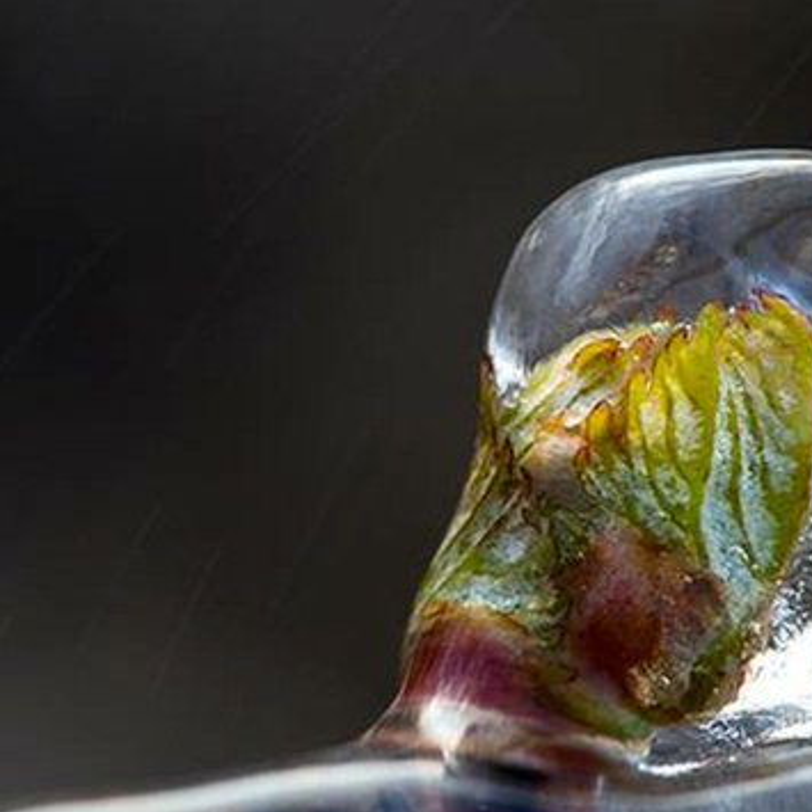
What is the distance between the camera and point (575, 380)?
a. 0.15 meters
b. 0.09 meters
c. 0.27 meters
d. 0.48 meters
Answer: a.
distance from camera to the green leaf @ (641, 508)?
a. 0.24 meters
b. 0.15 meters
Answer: b.
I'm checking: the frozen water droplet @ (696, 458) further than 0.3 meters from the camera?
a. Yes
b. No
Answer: b.
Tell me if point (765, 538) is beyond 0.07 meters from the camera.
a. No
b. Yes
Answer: b.
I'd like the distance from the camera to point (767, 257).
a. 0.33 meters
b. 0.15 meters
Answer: b.
